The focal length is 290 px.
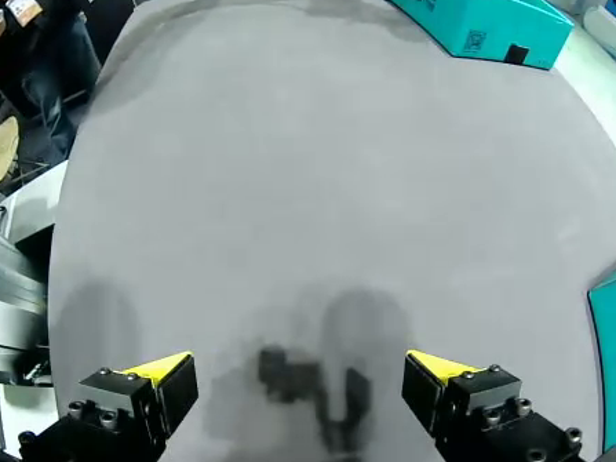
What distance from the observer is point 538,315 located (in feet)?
0.703

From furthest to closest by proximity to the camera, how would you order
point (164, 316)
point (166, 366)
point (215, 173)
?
point (215, 173) → point (164, 316) → point (166, 366)

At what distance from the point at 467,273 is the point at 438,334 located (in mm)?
63

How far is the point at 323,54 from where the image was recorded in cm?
37.3

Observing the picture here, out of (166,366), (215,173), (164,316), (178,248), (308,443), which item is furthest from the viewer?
(215,173)

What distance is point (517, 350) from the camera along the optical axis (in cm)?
20.3

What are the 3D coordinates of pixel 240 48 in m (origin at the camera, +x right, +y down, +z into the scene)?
(-0.104, -0.292, 0.391)

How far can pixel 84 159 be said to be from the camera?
0.317 metres

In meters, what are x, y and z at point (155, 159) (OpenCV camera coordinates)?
(-0.178, -0.087, 0.303)

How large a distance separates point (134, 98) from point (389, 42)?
410 millimetres

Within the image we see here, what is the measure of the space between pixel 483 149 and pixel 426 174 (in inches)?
3.82

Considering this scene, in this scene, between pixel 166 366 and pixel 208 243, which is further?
pixel 208 243

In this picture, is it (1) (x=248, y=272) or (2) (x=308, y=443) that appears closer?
(2) (x=308, y=443)

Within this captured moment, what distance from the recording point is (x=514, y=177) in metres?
0.279

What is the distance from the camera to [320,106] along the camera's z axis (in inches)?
12.71

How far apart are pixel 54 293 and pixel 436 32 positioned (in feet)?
2.225

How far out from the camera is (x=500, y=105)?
1.084 feet

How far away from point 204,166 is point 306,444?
0.929ft

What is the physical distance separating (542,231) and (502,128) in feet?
0.486

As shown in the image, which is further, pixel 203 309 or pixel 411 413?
pixel 203 309

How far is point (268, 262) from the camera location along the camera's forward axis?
0.812 feet

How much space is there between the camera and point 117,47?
46.1cm

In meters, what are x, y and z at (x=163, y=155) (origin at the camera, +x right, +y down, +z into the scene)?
(-0.168, -0.092, 0.305)
